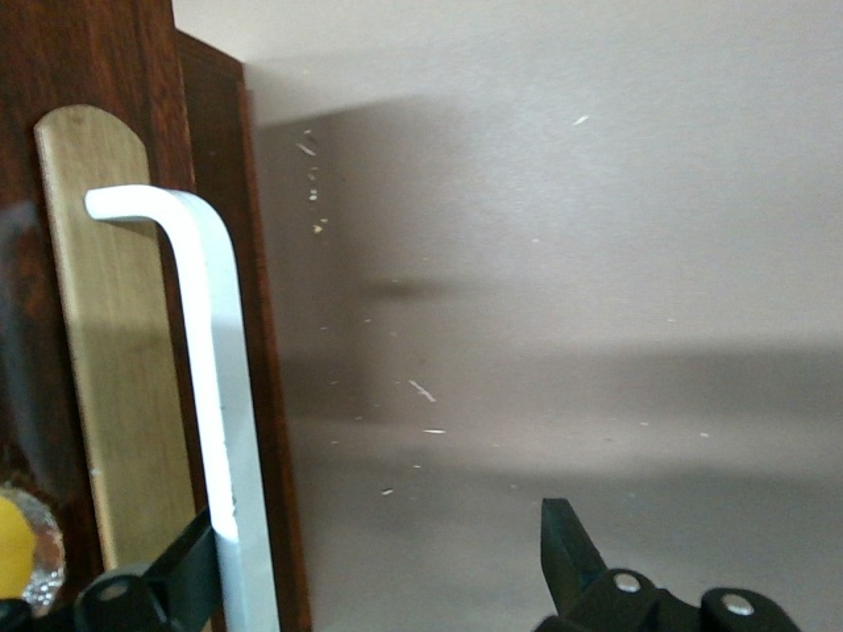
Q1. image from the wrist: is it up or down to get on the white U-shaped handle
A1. Up

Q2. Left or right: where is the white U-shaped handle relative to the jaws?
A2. Left

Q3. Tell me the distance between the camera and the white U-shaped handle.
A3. 12.0 cm

